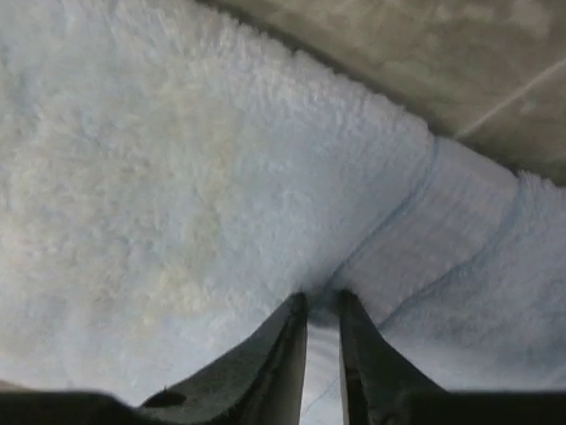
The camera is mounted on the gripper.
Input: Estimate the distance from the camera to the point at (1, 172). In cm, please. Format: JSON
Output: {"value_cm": 13.2}
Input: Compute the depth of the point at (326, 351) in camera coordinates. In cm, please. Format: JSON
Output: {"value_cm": 15.4}
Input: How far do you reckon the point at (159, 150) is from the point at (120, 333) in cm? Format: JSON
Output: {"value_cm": 7.3}
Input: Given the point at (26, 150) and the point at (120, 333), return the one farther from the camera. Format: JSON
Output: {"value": "point at (120, 333)"}
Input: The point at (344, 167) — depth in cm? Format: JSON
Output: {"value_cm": 11.6}
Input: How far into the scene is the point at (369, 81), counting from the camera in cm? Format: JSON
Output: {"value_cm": 10.5}
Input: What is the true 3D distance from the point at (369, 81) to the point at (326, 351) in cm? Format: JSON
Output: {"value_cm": 8.5}
